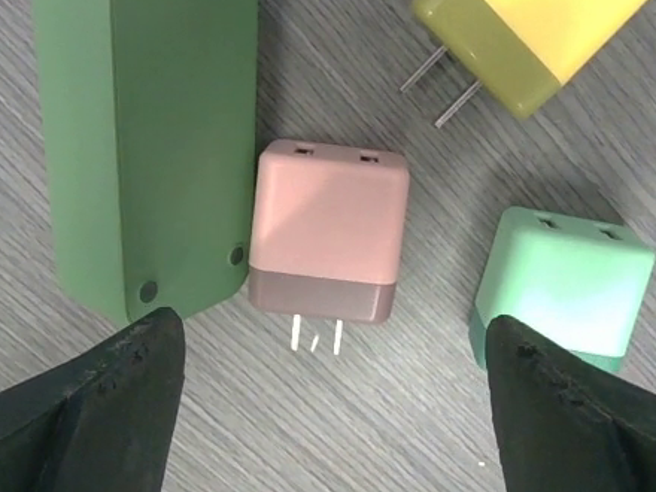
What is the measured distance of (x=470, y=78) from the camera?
0.182 m

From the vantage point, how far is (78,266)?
0.164 metres

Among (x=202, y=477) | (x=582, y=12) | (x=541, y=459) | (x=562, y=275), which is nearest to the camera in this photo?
(x=541, y=459)

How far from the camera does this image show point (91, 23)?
0.133 m

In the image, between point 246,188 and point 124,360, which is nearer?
point 124,360

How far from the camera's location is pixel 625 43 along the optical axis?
0.575ft

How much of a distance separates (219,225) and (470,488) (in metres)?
0.137

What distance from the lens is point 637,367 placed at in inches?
8.27

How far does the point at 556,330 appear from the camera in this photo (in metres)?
0.176

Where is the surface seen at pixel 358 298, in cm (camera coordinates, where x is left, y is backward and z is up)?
(-0.9, -18.0, -1.5)

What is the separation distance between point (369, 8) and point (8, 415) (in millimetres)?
137

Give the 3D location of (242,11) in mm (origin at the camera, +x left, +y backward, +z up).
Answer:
(21, -159, 58)

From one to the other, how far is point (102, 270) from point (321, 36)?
8.7cm

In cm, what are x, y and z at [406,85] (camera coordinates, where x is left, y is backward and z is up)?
(-2.2, -18.0, 4.5)

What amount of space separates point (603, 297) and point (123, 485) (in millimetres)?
129

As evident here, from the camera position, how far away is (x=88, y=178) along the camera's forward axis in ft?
0.490

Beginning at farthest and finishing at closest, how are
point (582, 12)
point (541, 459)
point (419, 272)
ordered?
point (419, 272), point (582, 12), point (541, 459)

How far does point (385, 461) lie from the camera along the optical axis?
9.08 inches

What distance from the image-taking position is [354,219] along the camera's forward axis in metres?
0.172

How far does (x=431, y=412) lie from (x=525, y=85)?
117 millimetres

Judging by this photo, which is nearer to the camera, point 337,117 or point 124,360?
point 124,360

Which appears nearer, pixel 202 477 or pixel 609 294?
pixel 609 294

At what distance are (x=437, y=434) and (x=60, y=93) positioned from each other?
0.161 m
